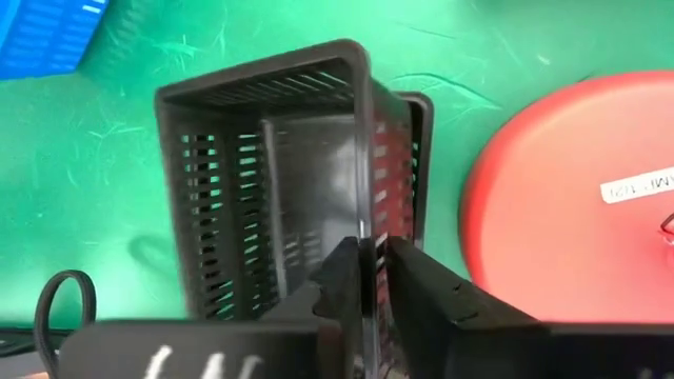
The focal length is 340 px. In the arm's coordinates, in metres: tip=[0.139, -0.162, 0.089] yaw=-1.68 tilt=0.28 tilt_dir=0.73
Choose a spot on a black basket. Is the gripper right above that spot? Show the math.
Black basket: at (286, 133)
Spot straight below the gripper: (371, 250)
Offset right in the picture ≈ -0.054 m
Offset up in the picture ≈ 0.037 m
Picture right, in the arm's axes = (cos(yaw), sin(yaw)) = (cos(-1.68), sin(-1.68)) = (-0.109, -0.994)
Picture up, in the arm's axes = (-sin(yaw), cos(yaw)) = (0.994, -0.109)
Move = offset right × picture right + offset up × picture up = -0.054 × (-0.109, -0.994) + 0.037 × (0.994, -0.109) = (0.043, 0.050) m
New position = tip + move = (0.139, -0.162) + (0.043, 0.050) = (0.182, -0.112) m
Distance to move = √(0.043² + 0.050²) = 0.066 m
Lined up (within 0.02 m)? 0.066 ≥ 0.02, so no
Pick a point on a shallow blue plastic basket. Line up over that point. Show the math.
Shallow blue plastic basket: at (47, 26)
Spot straight below the gripper: (371, 250)
Offset right in the picture ≈ -0.187 m
Offset up in the picture ≈ 0.094 m
Picture right, in the arm's axes = (cos(yaw), sin(yaw)) = (cos(-1.68), sin(-1.68)) = (-0.109, -0.994)
Picture up, in the arm's axes = (-sin(yaw), cos(yaw)) = (0.994, -0.109)
Move = offset right × picture right + offset up × picture up = -0.187 × (-0.109, -0.994) + 0.094 × (0.994, -0.109) = (0.114, 0.176) m
New position = tip + move = (0.139, -0.162) + (0.114, 0.176) = (0.253, 0.014) m
Distance to move = √(0.114² + 0.176²) = 0.210 m
Lined up to begin with (within 0.02 m)? 0.210 ≥ 0.02, so no
